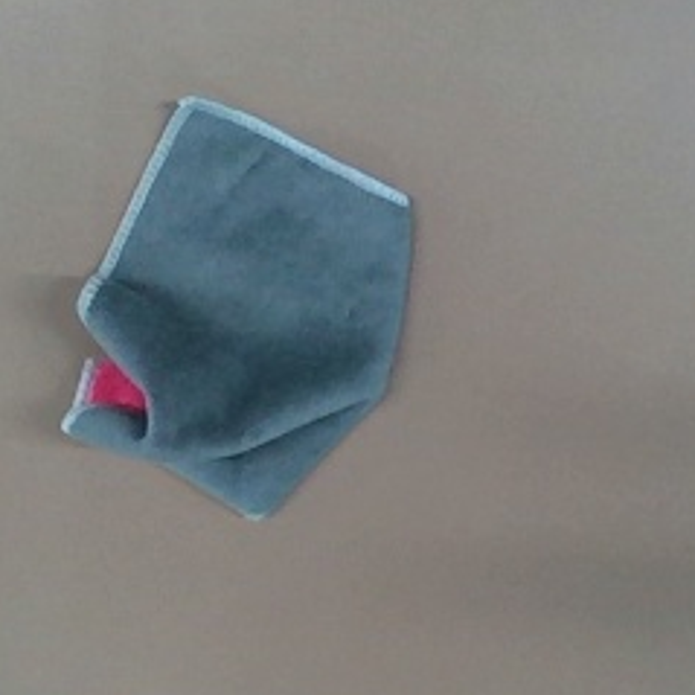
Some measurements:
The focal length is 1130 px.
Prompt: Width across the towel, please.
Response: Around 15.4 centimetres, I'd say.

